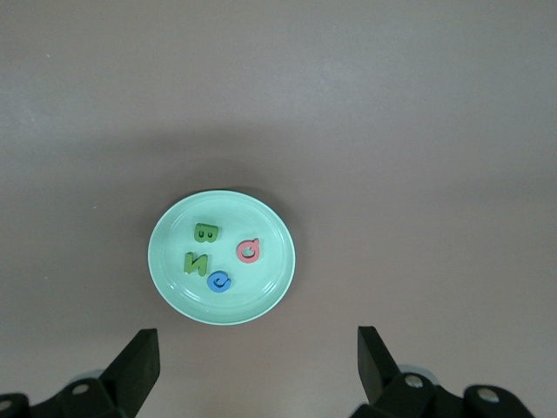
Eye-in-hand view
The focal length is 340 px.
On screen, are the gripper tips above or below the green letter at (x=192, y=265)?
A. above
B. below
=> B.
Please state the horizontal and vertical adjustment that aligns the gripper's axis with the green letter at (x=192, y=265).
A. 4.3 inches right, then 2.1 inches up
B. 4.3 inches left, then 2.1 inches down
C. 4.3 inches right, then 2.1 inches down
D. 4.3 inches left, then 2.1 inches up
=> B.
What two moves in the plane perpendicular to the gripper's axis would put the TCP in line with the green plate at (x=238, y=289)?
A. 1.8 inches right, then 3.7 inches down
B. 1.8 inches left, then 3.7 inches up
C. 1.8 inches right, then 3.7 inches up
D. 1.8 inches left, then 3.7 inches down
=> D.
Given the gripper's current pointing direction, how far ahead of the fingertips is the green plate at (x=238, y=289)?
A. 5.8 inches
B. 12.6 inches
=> B.
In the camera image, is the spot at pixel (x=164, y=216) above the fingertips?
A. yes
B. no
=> A.
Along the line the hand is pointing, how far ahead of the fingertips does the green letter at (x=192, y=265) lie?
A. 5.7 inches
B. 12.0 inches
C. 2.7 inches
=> B.
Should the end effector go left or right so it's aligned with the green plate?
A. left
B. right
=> A.
